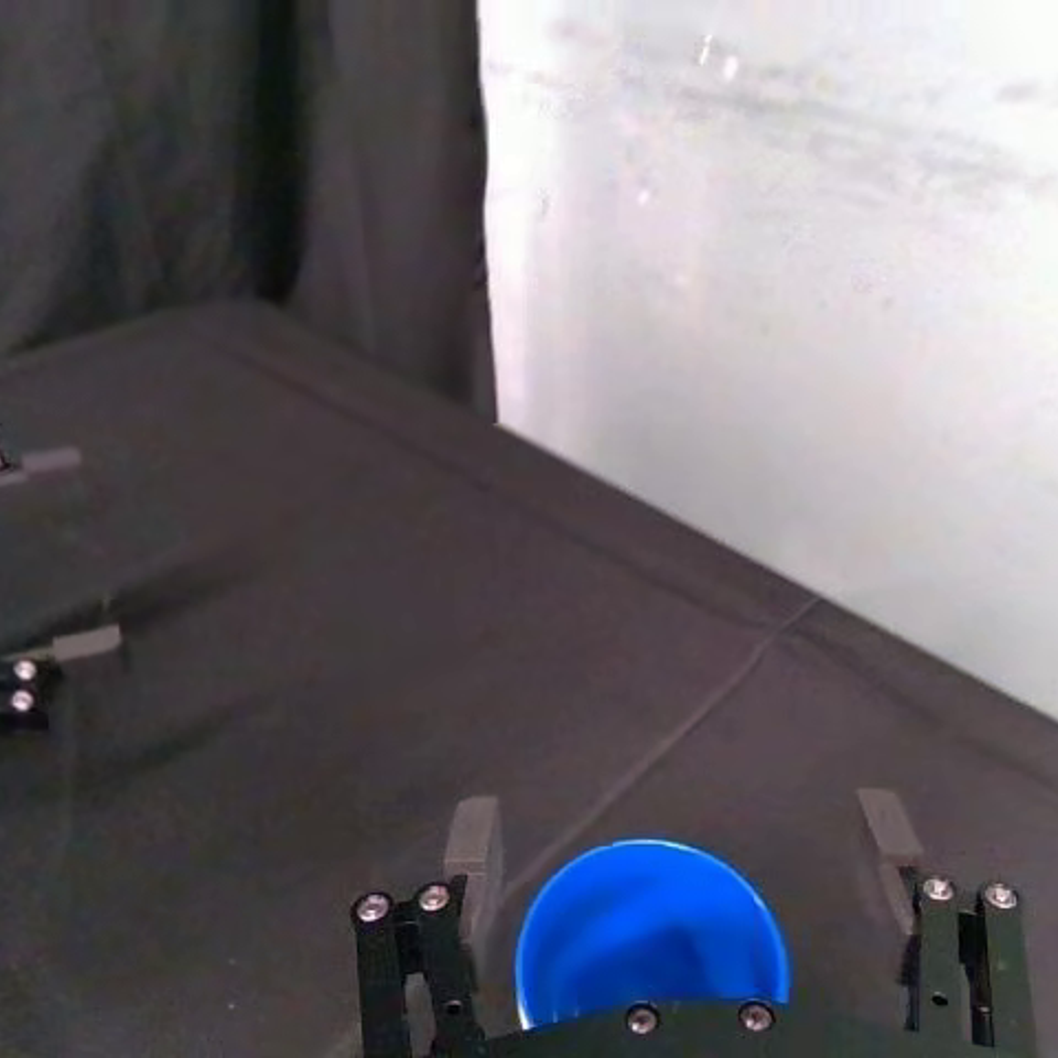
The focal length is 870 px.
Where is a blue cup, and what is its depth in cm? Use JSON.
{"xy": [640, 920], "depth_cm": 24.1}
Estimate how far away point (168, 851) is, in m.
0.327
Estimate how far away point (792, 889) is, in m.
0.318
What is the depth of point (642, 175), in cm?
74.4
